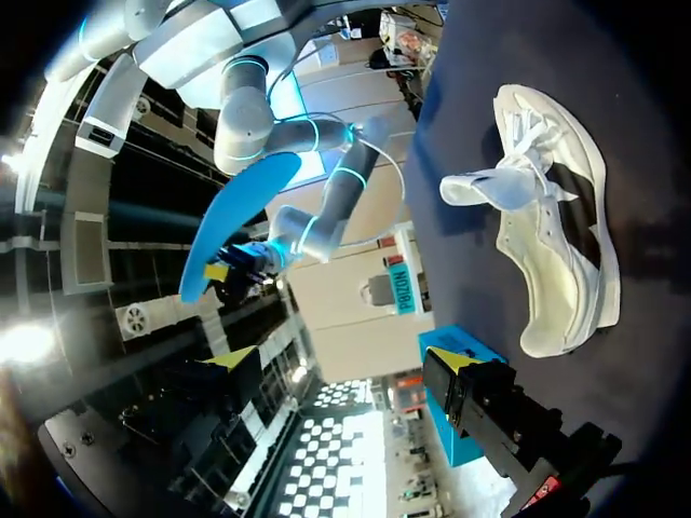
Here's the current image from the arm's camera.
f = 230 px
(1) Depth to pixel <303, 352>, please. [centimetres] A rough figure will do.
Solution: around 674 centimetres
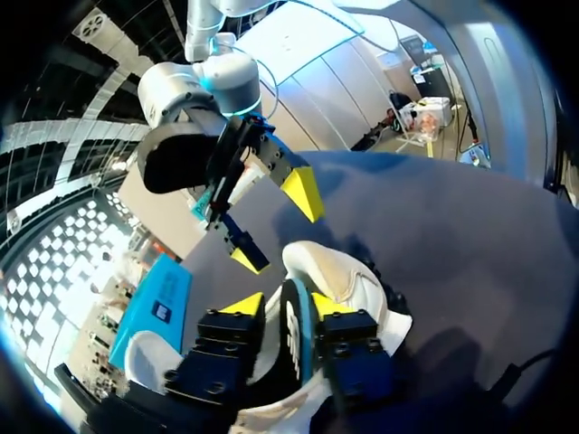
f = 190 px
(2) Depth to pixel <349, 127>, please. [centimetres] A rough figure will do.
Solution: around 208 centimetres
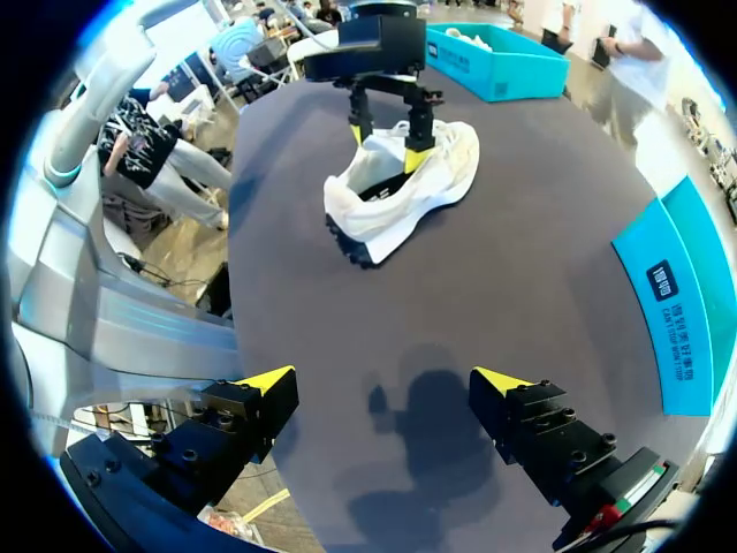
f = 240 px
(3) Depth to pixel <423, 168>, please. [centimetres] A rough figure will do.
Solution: around 27 centimetres
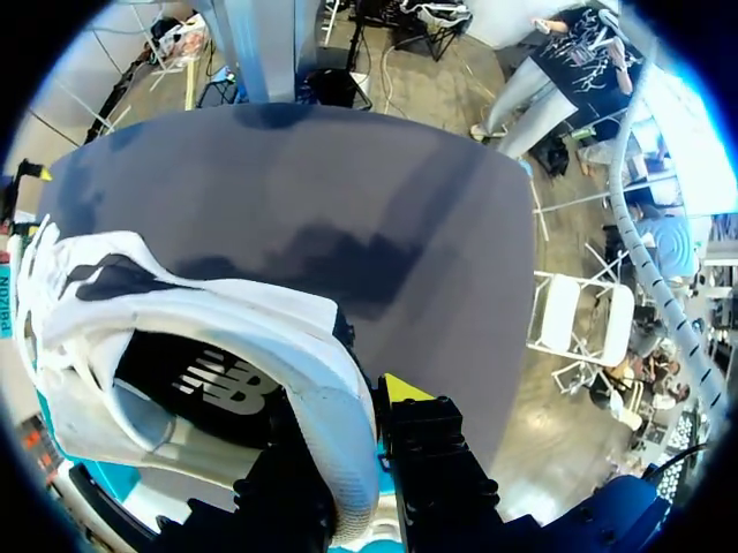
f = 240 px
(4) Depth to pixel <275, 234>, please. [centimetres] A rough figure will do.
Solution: around 37 centimetres
